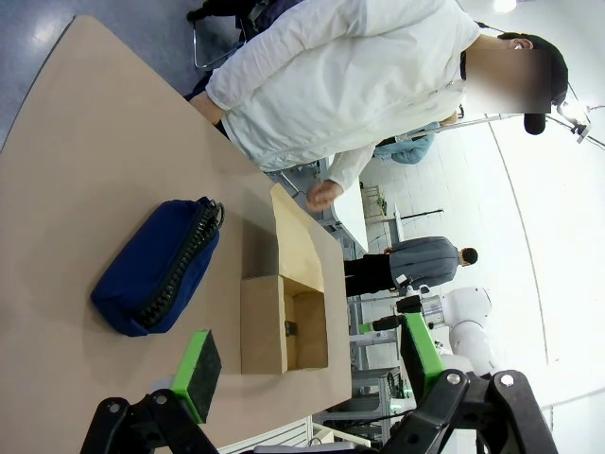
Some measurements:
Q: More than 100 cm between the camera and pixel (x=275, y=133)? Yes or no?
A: no
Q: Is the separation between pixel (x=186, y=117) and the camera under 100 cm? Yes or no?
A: yes
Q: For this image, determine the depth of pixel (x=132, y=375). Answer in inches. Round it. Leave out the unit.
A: 14
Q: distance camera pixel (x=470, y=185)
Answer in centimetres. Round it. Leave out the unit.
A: 436
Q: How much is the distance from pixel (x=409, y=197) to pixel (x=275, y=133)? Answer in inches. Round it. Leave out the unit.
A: 167
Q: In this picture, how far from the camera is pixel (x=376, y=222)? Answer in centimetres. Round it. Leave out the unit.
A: 451
